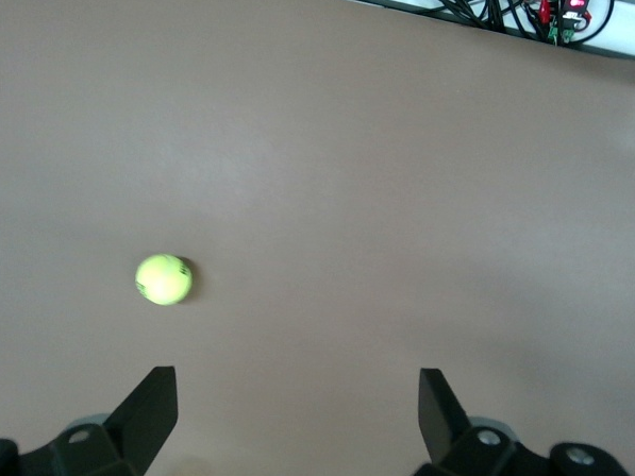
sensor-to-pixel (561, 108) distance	54.3 centimeters
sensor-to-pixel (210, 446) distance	61.4 centimeters
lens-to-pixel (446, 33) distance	55.1 centimeters
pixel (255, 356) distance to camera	59.9 centimeters
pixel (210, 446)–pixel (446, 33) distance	68.0 centimeters
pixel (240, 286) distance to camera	59.5 centimeters
